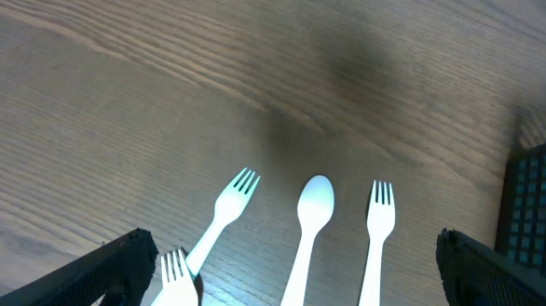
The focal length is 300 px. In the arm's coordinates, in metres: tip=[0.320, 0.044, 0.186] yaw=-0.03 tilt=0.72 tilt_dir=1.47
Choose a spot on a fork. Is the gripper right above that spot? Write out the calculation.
Fork: pixel (177, 286)
Going straight down, the gripper lands at: (276, 230)
Error right in the picture: about -0.085 m
Error up in the picture: about -0.050 m
Picture right, in the arm's axes = (cos(yaw), sin(yaw)) = (cos(-0.03), sin(-0.03)) = (1.000, -0.030)
Picture up, in the arm's axes = (-sin(yaw), cos(yaw)) = (0.030, 1.000)
Move = error right * picture right + error up * picture up = -0.085 * (1.000, -0.030) + (-0.050) * (0.030, 1.000) = (-0.087, -0.047) m
New position = tip + move = (0.320, 0.044) + (-0.087, -0.047) = (0.233, -0.003) m
Length of the move = sqrt((-0.087)^2 + (-0.047)^2) = 0.099 m
Lined up (within 0.02 m)? 0.099 >= 0.02, so no
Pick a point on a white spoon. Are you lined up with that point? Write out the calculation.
White spoon: pixel (316, 199)
Going straight down, the gripper lands at: (276, 230)
Error right in the picture: about 0.036 m
Error up in the picture: about 0.028 m
Picture right, in the arm's axes = (cos(yaw), sin(yaw)) = (cos(-0.03), sin(-0.03)) = (1.000, -0.030)
Picture up, in the arm's axes = (-sin(yaw), cos(yaw)) = (0.030, 1.000)
Move = error right * picture right + error up * picture up = 0.036 * (1.000, -0.030) + 0.028 * (0.030, 1.000) = (0.037, 0.027) m
New position = tip + move = (0.320, 0.044) + (0.037, 0.027) = (0.357, 0.071) m
Length of the move = sqrt(0.037^2 + 0.027^2) = 0.046 m
Lined up (within 0.02 m)? 0.046 >= 0.02, so no
